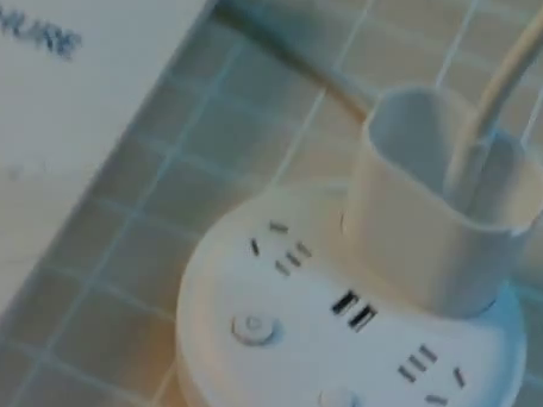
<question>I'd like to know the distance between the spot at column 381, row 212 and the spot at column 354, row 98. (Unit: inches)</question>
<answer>5.0</answer>
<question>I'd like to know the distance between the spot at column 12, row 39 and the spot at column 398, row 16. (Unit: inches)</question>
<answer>7.8</answer>
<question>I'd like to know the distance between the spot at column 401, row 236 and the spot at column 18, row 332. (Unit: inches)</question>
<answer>6.1</answer>
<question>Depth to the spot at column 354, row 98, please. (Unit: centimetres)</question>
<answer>51.1</answer>
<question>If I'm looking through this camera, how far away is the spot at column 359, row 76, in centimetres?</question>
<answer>52.1</answer>
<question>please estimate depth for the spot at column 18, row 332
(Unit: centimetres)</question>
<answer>42.0</answer>
